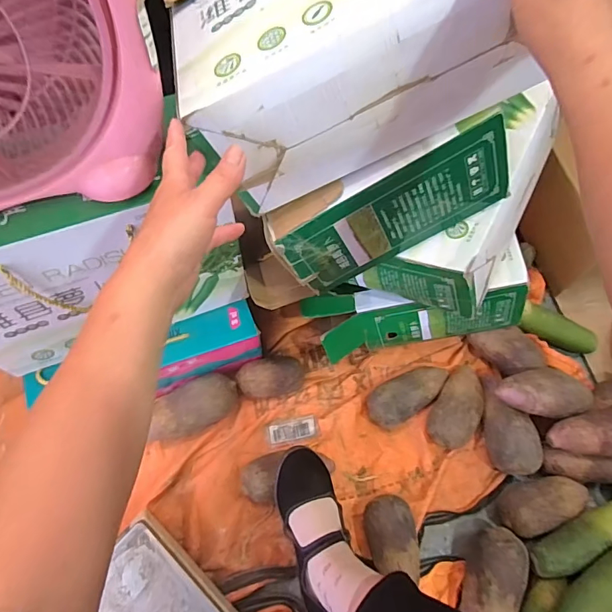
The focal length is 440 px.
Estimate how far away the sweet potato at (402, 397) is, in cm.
74.5
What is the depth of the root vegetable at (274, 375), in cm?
74.3
